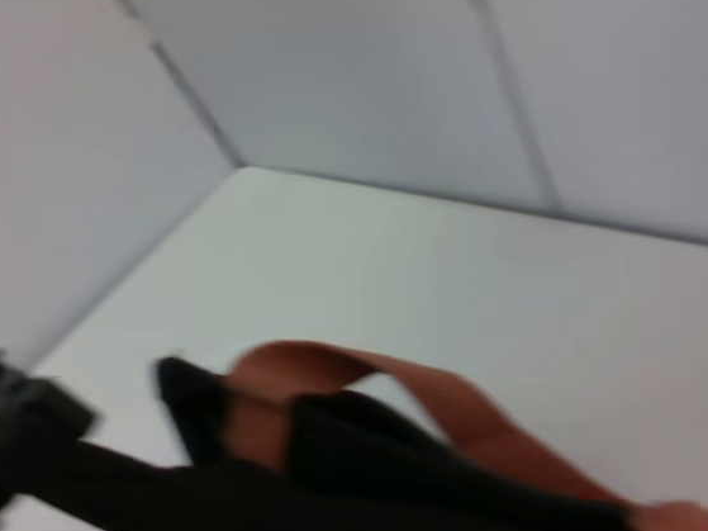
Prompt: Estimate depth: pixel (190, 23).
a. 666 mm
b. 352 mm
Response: a. 666 mm

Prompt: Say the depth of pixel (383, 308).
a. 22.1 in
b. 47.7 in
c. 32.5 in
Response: a. 22.1 in

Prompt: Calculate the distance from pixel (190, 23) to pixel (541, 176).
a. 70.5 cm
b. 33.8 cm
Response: b. 33.8 cm

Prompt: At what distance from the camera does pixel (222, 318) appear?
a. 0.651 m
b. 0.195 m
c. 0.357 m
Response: a. 0.651 m

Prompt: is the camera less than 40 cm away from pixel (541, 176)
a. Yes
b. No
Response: b. No

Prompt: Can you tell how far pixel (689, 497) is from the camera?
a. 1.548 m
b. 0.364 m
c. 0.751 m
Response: b. 0.364 m

